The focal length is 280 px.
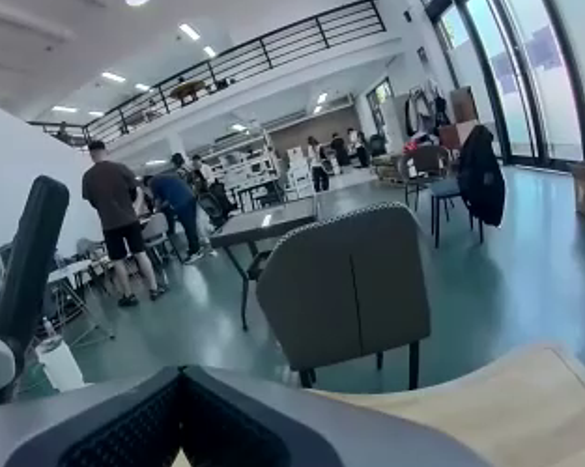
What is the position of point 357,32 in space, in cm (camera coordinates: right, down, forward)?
(156.2, -397.3, 528.5)

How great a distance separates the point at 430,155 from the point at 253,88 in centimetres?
389.8

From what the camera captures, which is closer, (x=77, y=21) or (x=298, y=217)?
(x=298, y=217)

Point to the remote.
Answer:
(34, 253)

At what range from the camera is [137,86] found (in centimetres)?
548.6

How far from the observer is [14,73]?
416.2 cm

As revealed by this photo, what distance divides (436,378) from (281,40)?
6.195 meters

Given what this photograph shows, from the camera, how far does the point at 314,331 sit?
68.3 centimetres

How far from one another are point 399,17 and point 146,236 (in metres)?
5.639

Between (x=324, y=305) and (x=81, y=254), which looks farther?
(x=81, y=254)

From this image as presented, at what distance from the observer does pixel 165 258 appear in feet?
12.307

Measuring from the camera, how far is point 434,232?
2436 mm

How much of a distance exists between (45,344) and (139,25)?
6.828m

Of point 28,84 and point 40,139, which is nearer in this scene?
point 40,139

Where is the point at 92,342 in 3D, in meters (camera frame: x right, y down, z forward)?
(-1.585, 0.945, 1.848)

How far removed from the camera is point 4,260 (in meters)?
1.844

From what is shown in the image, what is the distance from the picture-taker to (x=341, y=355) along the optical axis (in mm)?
722

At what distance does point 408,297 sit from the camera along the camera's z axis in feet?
2.200
